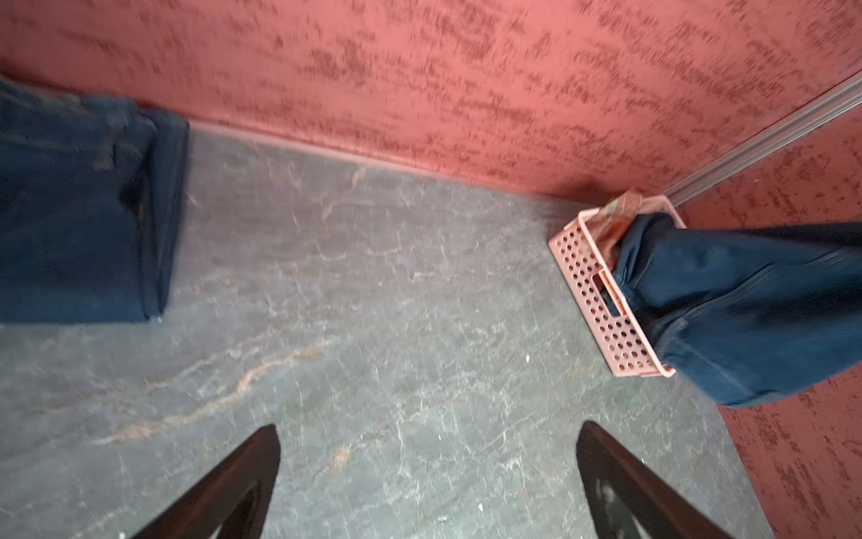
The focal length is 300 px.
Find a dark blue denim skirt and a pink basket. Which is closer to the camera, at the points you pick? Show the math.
Dark blue denim skirt: pixel (746, 304), depth ≈ 38.8 cm
Pink basket: pixel (598, 299), depth ≈ 49.2 cm
Depths: 38.8 < 49.2
Answer: dark blue denim skirt
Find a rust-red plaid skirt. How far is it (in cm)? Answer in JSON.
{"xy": [618, 218], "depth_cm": 50.1}
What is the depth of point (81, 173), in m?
0.26
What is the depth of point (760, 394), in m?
0.38
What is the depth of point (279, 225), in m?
0.36
